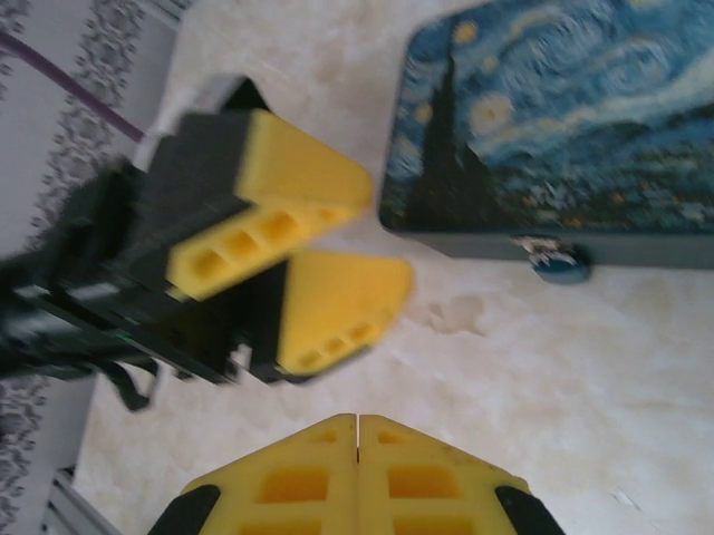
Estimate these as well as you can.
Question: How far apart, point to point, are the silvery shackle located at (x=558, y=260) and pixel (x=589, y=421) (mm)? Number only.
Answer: 87

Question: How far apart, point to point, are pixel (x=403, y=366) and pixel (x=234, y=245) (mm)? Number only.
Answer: 208

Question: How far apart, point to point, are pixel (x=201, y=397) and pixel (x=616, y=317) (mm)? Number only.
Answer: 375

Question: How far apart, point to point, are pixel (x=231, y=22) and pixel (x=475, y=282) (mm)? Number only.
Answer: 501

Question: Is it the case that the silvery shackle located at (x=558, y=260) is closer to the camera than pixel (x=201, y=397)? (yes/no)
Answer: Yes.

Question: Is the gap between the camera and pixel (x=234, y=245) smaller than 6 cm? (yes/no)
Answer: No.

